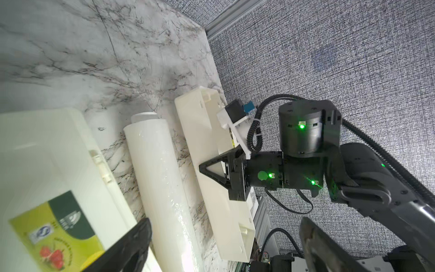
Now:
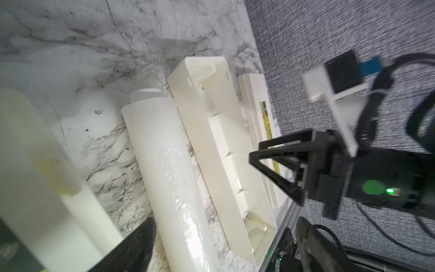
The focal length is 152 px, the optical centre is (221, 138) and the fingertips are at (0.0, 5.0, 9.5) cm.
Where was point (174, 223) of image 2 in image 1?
[164, 223]
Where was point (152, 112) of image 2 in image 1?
[150, 130]
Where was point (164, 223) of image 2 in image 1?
[155, 223]
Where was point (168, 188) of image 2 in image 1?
[160, 194]
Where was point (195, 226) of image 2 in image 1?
[182, 224]
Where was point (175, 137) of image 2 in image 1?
[168, 151]
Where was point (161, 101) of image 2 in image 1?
[157, 122]
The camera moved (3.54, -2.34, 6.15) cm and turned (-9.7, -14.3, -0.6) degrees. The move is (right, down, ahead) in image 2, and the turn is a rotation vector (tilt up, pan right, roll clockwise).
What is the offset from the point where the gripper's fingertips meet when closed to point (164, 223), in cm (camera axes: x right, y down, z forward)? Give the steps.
In image 1: (155, 223)
Lens distortion: small
Corrected for the turn = (155, 223) rotated by (9.7, 14.3, 0.6) degrees = (199, 187)
Parallax in y = 187 - 223 = -36 px
Pixels from centre = 187 - 138 = 49 px
Depth = (focal length * move down - pixels from centre * move ahead) / parallax = (152 * (-2.34) - 49 * 6.15) / (-36) = (-355.68 - 301.35) / (-36) = -657.03 / (-36) = 18.3 cm
Right of the camera ~ -6.9 cm
Down from the camera ~ 9.6 cm
From the fingertips = (right, down, depth) - fingertips = (-6.9, 9.6, 18.3) - (0.0, 5.0, 9.5) = (-6.9, 4.6, 8.8) cm
Between the fingers? no
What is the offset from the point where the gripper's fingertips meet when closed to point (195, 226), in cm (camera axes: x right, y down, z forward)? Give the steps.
In image 1: (182, 224)
Lens distortion: small
Corrected for the turn = (182, 224) rotated by (9.7, 14.3, 0.6) degrees = (222, 190)
Parallax in y = 190 - 226 = -36 px
Pixels from centre = 190 - 138 = 52 px
Depth = (focal length * move down - pixels from centre * move ahead) / parallax = (152 * (-2.34) - 52 * 6.15) / (-36) = (-355.68 - 319.8) / (-36) = -675.48 / (-36) = 18.8 cm
Right of the camera ~ -3.3 cm
Down from the camera ~ 10.2 cm
From the fingertips = (right, down, depth) - fingertips = (-3.3, 10.2, 18.8) - (0.0, 5.0, 9.5) = (-3.3, 5.2, 9.3) cm
Between the fingers? no
